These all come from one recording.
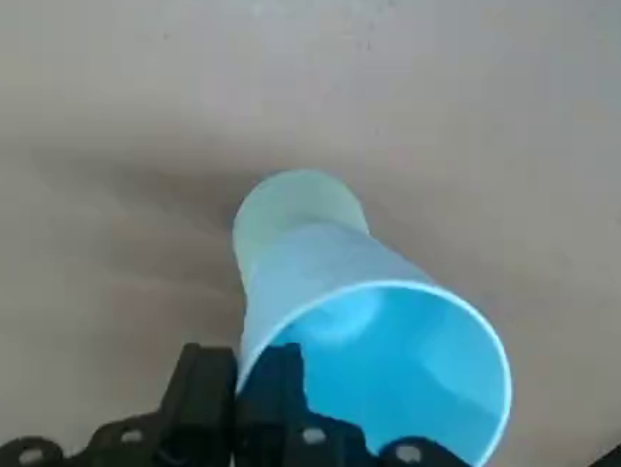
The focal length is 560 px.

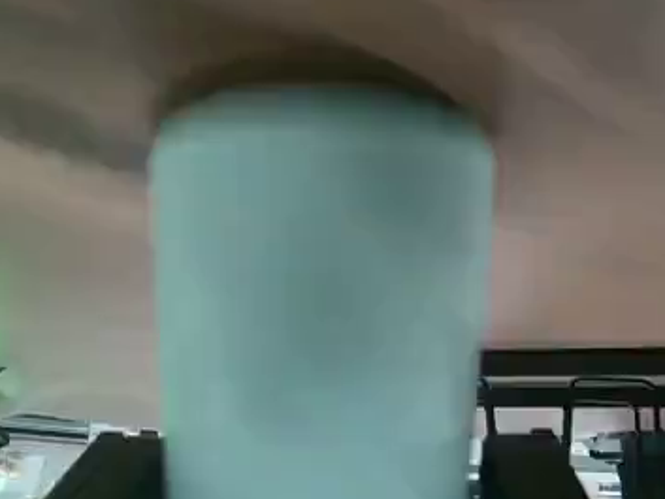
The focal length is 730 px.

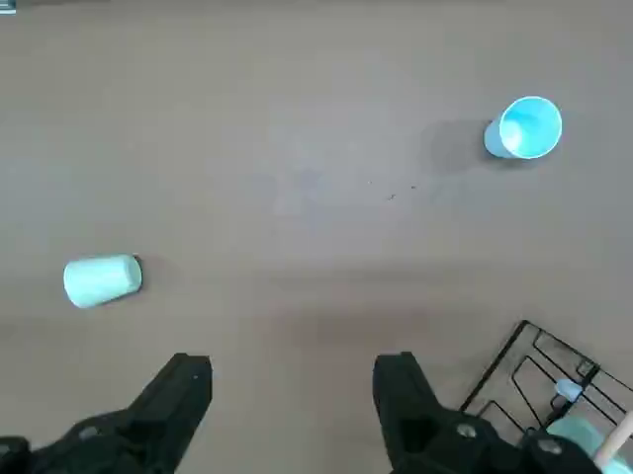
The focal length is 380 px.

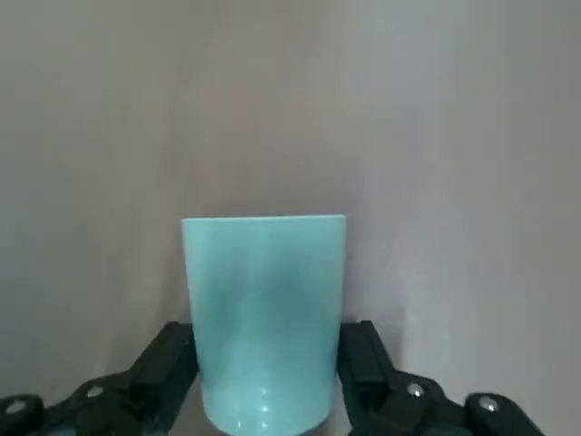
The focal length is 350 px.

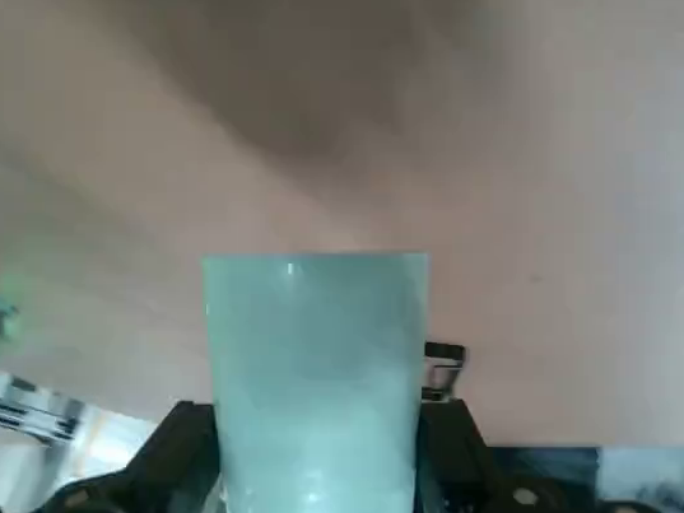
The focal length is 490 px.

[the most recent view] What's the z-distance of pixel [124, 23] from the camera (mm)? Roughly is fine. 208 mm
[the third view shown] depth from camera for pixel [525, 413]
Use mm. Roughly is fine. 585 mm
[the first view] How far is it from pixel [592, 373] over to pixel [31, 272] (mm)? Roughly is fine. 338 mm
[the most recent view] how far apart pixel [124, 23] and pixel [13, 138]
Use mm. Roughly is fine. 123 mm
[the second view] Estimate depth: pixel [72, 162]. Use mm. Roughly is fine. 180 mm
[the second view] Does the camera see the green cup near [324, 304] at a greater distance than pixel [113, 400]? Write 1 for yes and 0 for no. 0
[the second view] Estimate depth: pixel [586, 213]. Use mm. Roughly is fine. 192 mm
